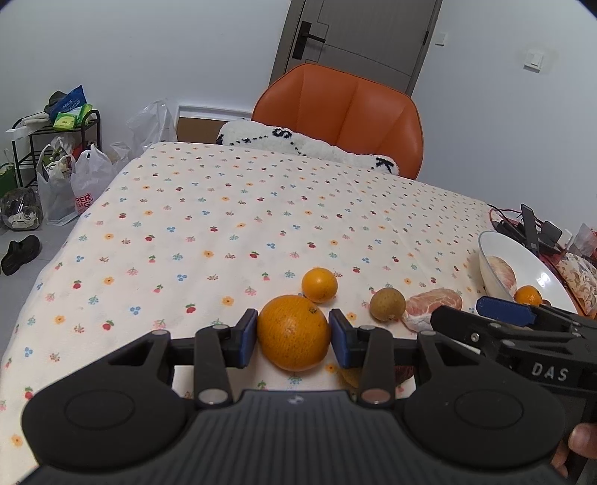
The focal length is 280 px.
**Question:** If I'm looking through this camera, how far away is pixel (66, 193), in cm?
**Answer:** approx. 103 cm

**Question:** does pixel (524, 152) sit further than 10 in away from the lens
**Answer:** yes

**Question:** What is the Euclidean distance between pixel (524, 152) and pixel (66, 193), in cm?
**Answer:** approx. 211 cm

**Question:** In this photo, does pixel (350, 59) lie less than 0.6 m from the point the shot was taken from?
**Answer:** no

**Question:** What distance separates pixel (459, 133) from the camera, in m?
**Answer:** approx. 1.14 m

